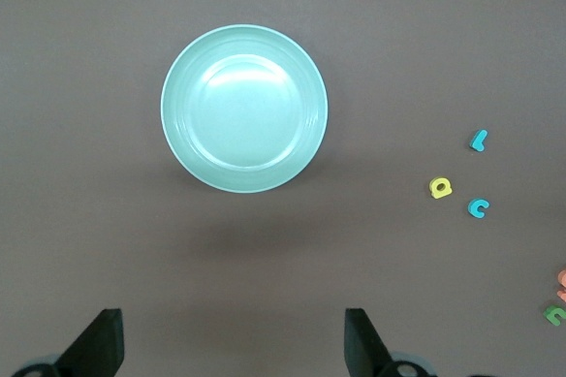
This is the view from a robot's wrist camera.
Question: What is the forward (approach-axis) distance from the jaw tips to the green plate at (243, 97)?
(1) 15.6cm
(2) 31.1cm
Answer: 2

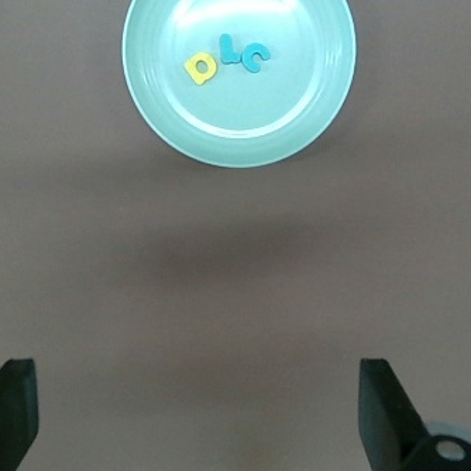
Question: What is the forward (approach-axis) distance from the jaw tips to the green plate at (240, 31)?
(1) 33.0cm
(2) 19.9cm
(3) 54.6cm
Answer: 1

